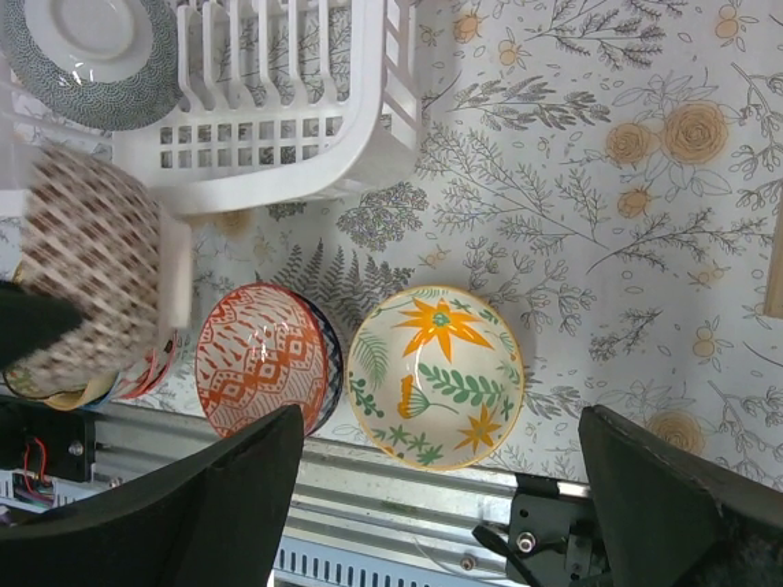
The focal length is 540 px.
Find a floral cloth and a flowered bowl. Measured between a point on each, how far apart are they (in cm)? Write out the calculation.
Floral cloth: pixel (594, 188), depth ≈ 36.6 cm
Flowered bowl: pixel (433, 363), depth ≈ 40.1 cm
Gap in the image plane ≈ 16.5 cm
Depth gap = 40.1 - 36.6 = 3.5 cm
Straight-line distance = √(gap in the image plane² + depth gap²) = √(16.5² + 3.5²) = 16.9 cm
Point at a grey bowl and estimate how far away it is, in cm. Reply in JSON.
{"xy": [129, 103], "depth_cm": 37.5}
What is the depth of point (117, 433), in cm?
51.2
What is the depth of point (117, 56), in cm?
35.2
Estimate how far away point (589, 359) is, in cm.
37.7
